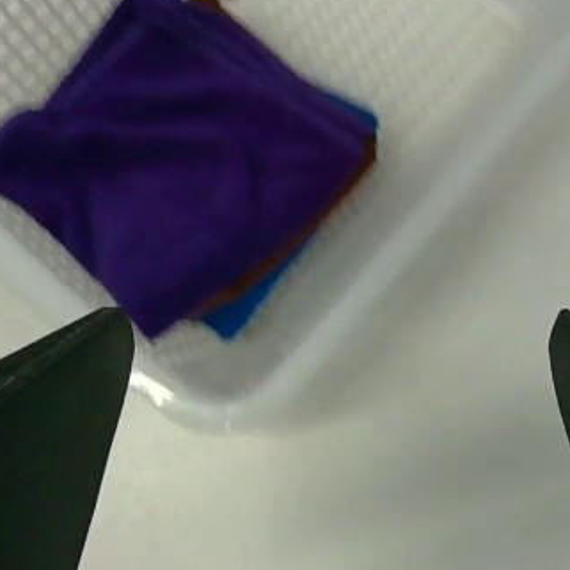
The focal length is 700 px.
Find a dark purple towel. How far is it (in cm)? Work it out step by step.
Location: (174, 183)
Edges: (73, 65), (302, 249)
Apparent span = √((302 − 73)² + (249 − 65)²) = 294 px
True span ≈ 15.4 cm
Distance from the camera = focal length × true span ÷ apparent span = 700 × 15.4 ÷ 294 = 36.7 cm
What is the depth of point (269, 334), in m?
0.384
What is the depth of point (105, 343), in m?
0.135
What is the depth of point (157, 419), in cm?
38.2
